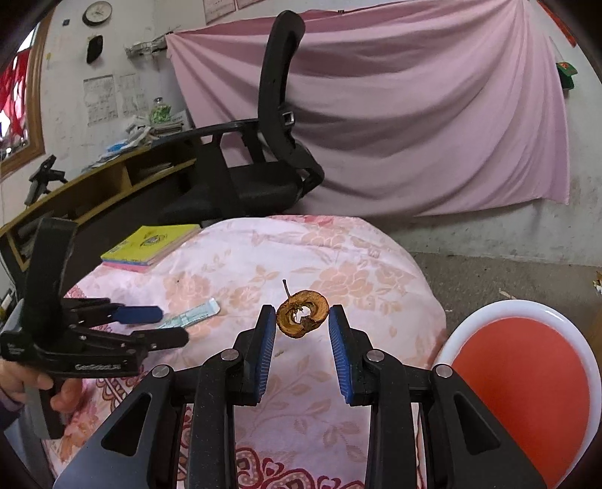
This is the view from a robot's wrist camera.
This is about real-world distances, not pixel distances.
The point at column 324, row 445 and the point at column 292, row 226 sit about 25.1 cm from each other.
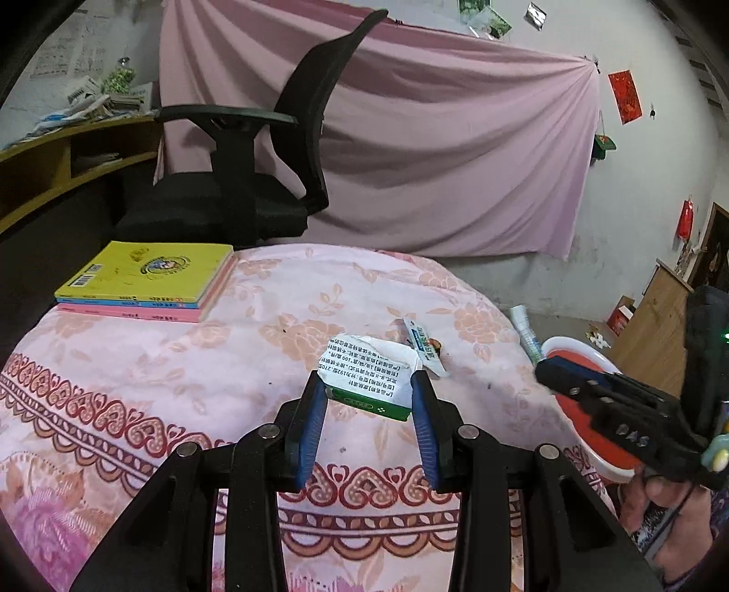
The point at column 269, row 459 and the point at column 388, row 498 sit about 9.2 cm from each other.
